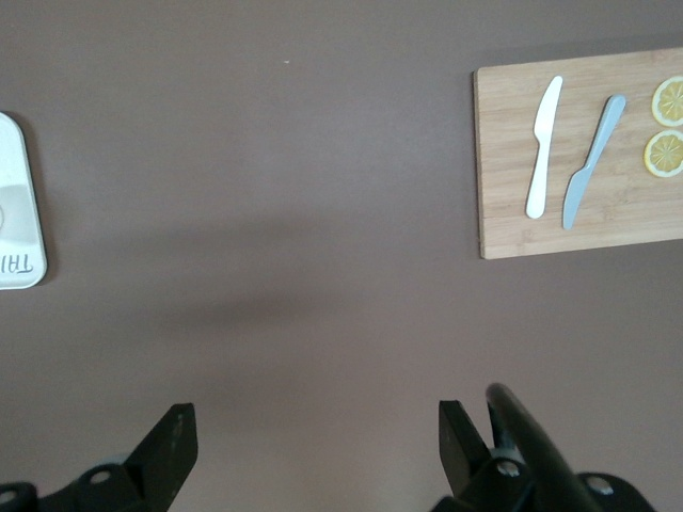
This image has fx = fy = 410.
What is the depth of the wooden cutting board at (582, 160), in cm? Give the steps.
Actual span: about 23.9 cm
Endpoints: (572, 58), (591, 247)
Span in pixels = sqrt((591 - 572)^2 + (247 - 58)^2) = 190 px
Distance from the camera = focal length * actual span / span in pixels = 410 * 23.9 / 190 = 51.6 cm
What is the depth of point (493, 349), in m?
0.578
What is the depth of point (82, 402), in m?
0.570
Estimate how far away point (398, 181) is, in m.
0.531
